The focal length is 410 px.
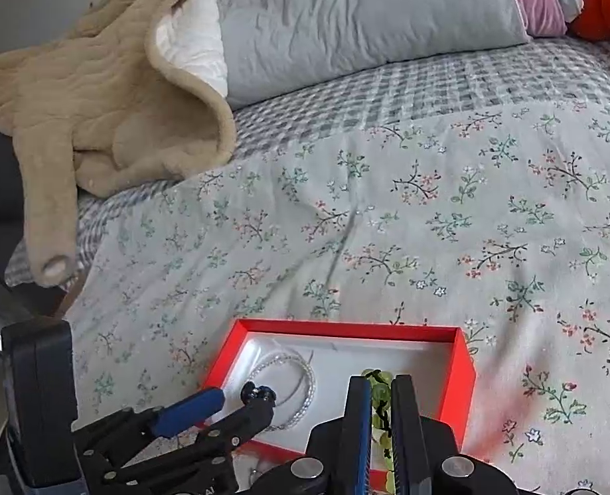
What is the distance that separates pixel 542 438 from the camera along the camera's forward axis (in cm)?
19.4

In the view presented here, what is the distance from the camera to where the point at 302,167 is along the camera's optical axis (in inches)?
20.33

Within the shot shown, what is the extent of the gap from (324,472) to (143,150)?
0.917 m

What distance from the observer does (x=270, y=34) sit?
72.5cm

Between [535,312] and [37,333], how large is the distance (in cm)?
29.7

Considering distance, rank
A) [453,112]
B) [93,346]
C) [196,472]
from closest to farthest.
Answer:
[196,472], [453,112], [93,346]

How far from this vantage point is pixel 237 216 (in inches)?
22.12

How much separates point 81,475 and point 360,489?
13.3 centimetres

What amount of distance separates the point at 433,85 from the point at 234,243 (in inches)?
14.30

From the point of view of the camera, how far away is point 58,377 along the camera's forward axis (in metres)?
0.136

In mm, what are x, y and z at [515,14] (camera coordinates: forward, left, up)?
(515, -311, 384)

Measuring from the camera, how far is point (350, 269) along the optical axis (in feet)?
1.247

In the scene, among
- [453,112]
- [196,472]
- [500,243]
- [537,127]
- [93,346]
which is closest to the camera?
[196,472]

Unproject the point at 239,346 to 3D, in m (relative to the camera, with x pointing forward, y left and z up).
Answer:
(0.317, 0.053, -0.077)

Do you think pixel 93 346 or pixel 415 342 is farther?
pixel 93 346

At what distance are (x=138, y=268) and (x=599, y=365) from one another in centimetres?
62.4

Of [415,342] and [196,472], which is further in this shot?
[415,342]

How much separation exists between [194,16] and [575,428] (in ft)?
3.046

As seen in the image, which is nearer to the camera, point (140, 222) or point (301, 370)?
point (301, 370)

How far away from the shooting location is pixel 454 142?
422 mm

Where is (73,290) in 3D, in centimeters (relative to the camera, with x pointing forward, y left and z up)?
(79.2, 51.2, -7.9)

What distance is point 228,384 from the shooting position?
297mm

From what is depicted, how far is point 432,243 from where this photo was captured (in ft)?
1.202
